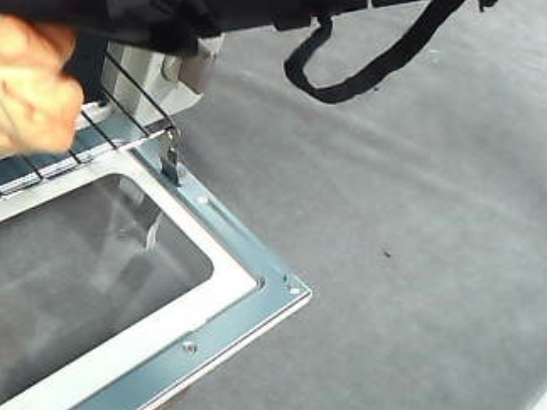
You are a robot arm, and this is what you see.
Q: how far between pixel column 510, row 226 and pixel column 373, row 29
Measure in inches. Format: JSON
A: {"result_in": 9.2}
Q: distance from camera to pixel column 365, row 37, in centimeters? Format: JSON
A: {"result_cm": 71.7}
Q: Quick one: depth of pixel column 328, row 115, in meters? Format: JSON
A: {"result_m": 0.623}
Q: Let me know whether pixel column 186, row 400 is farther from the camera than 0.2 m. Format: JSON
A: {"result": true}
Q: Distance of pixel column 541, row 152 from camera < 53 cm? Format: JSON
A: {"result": false}
